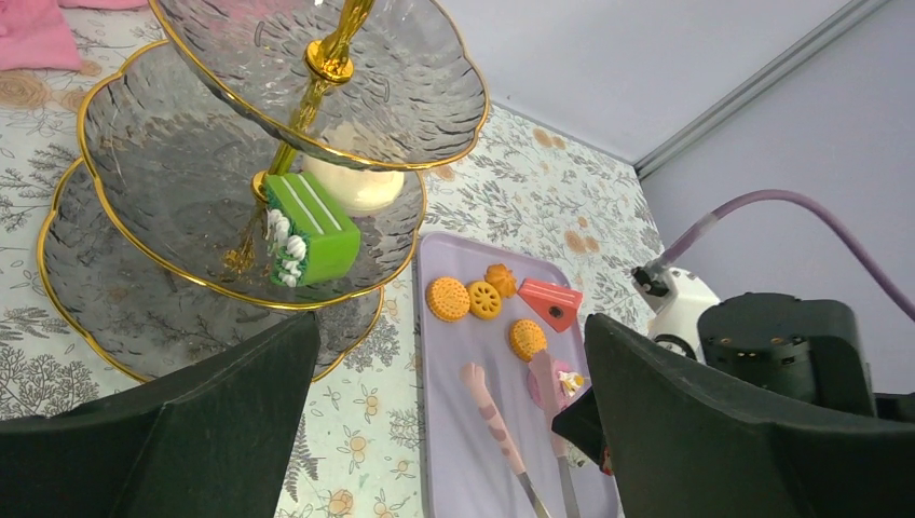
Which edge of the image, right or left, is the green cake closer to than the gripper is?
left
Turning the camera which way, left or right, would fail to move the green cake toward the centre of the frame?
right
